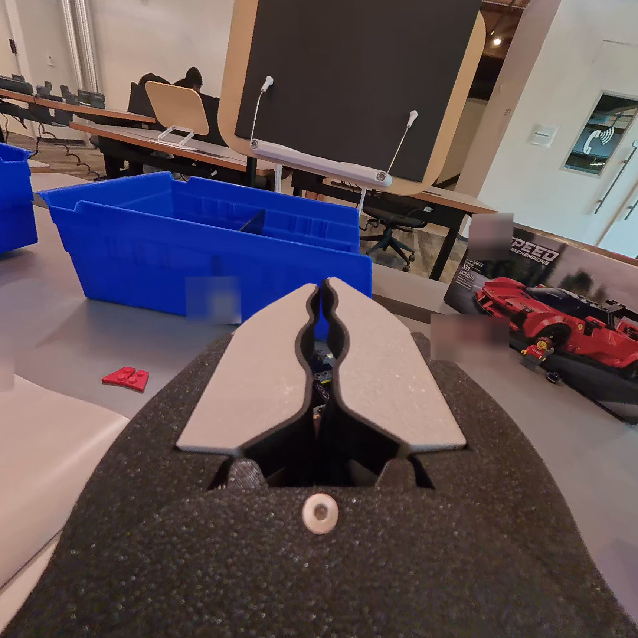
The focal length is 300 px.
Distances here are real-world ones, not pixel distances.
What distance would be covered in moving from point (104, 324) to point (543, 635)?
1.087 feet

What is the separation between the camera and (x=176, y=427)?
69 mm

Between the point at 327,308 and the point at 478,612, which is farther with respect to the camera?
the point at 327,308

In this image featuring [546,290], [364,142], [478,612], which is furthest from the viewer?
[364,142]

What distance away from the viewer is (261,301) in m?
0.290

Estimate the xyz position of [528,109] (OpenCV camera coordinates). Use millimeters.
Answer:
(2513, -2533, 3428)

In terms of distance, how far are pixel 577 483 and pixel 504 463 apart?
0.839 ft

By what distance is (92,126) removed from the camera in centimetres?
171.8

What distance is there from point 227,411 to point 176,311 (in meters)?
0.267

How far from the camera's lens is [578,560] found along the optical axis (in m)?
0.048

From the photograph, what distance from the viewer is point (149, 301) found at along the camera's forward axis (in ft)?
0.989

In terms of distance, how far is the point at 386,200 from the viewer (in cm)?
154.3

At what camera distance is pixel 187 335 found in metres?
0.289

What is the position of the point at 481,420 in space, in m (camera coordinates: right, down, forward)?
(0.038, 0.023, 0.069)

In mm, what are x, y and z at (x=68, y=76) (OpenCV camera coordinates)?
(-3779, -3688, 4440)

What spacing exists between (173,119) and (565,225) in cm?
462.5

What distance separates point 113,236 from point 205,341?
0.119 meters

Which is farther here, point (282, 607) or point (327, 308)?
point (327, 308)

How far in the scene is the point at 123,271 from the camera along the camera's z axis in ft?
0.921

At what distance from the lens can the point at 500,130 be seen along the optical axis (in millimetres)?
3796

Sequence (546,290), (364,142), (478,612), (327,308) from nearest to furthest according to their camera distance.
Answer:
(478,612) < (327,308) < (546,290) < (364,142)

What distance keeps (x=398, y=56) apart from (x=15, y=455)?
1.762 feet

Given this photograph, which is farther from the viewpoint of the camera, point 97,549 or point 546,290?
point 546,290
